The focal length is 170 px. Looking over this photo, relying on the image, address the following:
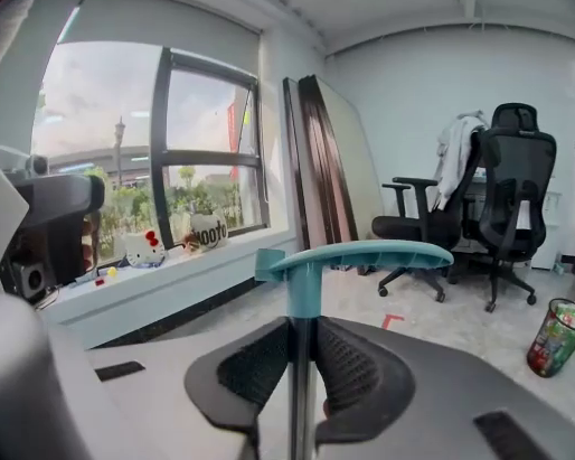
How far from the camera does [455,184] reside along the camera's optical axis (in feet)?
2.347

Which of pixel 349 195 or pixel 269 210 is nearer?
pixel 349 195

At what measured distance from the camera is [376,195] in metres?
1.749

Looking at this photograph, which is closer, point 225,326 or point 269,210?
point 225,326

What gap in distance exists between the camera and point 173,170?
3.676ft

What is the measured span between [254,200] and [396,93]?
2.102 meters

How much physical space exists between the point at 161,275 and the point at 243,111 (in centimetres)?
159.9

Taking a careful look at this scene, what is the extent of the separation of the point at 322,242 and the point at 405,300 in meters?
0.863

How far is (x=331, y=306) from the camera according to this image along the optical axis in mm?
987

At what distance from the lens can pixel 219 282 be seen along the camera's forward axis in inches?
43.76

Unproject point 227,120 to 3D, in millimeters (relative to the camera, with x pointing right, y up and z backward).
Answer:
(-565, 1008, -1375)

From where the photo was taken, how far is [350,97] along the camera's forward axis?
182.4cm

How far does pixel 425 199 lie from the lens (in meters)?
0.731

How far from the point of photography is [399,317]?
0.766 metres

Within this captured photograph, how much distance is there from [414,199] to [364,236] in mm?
590

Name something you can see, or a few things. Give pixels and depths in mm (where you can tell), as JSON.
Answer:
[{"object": "large window", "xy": [153, 158]}, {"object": "colourful bin", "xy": [557, 337]}, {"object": "white sill", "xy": [176, 280], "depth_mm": 898}]

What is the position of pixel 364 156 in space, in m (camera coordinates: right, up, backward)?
(0.829, 0.817, -1.656)
